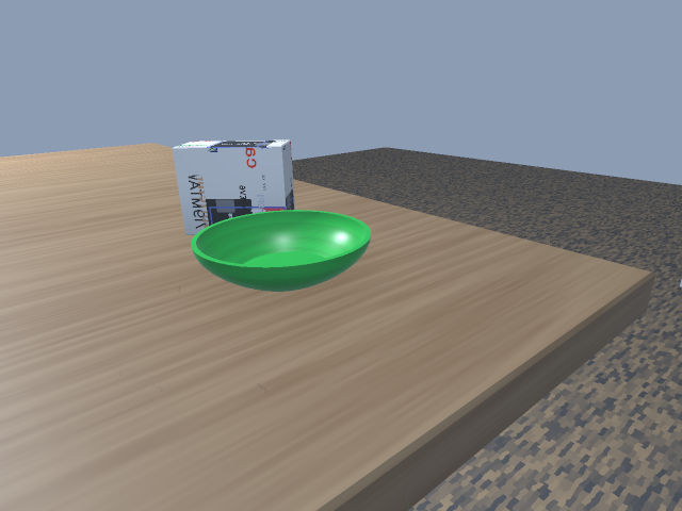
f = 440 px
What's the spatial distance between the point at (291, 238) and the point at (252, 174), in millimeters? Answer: Around 67 mm
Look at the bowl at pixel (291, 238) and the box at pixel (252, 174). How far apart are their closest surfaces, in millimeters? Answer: Around 27 mm
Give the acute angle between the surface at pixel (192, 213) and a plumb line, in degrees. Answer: Around 0°
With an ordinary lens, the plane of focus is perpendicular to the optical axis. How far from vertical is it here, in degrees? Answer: Around 21°
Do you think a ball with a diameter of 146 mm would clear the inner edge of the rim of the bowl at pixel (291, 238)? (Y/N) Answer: N
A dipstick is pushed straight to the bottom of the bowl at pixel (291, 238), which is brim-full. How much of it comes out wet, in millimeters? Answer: Around 24 mm
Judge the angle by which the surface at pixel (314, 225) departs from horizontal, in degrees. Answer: Around 56°
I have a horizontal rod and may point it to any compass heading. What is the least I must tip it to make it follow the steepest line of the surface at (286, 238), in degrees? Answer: Around 37°
